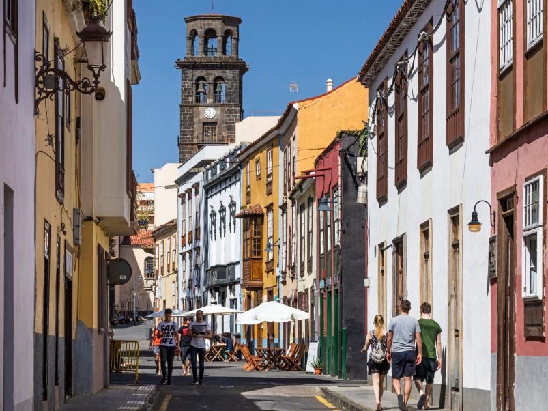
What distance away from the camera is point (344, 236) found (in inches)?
1309

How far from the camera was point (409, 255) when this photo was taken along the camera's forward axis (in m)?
23.7

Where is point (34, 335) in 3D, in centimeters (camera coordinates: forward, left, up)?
(1558, 294, -159)

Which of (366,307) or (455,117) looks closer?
(455,117)

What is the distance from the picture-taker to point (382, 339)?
1999cm

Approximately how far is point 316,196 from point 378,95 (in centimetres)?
1193

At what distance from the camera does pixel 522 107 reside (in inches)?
604

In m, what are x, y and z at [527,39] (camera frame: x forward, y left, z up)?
(15.17, -3.04, 1.98)

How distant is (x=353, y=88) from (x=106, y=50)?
21.3 meters

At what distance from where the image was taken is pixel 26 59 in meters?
14.5

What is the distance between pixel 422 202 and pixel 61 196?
6674 mm

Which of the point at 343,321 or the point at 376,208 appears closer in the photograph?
the point at 376,208

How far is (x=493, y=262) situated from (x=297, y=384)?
42.6 feet

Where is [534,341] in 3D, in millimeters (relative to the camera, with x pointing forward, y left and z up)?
(14775, -3030, -1579)

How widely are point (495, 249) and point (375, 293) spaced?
11.4 meters

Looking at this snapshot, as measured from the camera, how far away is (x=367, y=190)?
96.8ft

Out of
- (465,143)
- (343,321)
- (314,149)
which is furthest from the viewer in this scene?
(314,149)

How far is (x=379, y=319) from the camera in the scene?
20024 millimetres

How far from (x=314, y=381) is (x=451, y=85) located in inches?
519

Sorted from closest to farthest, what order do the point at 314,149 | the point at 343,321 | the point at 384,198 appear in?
the point at 384,198 → the point at 343,321 → the point at 314,149

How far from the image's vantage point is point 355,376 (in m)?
32.4

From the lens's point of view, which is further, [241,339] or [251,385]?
[241,339]

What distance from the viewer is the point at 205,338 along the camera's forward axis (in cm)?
2905
